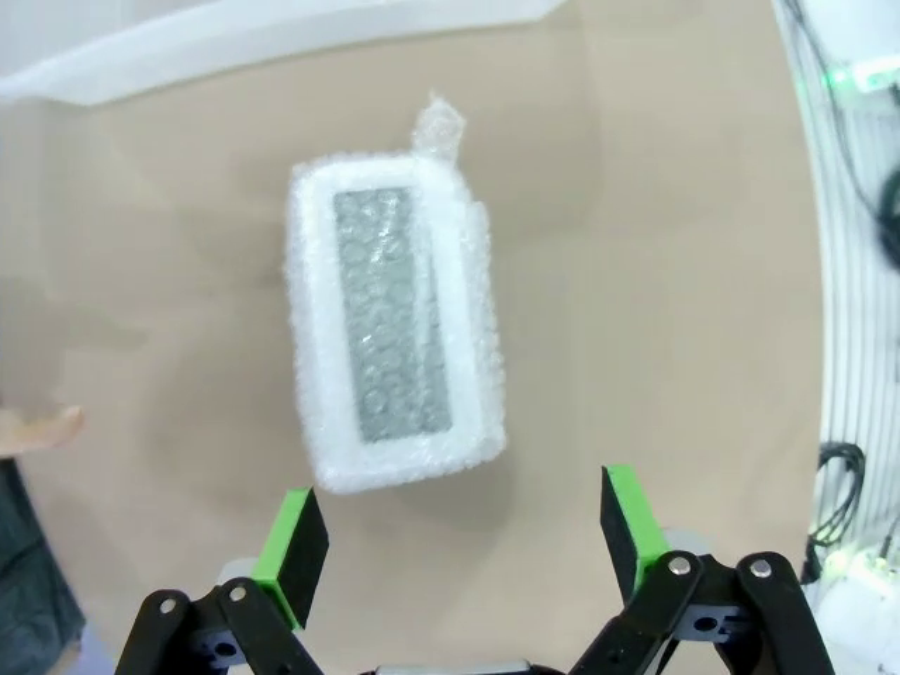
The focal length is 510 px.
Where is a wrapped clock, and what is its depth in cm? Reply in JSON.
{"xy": [395, 331], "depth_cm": 21.5}
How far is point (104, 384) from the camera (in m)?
0.257
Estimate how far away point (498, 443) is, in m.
0.237
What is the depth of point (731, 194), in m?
0.291
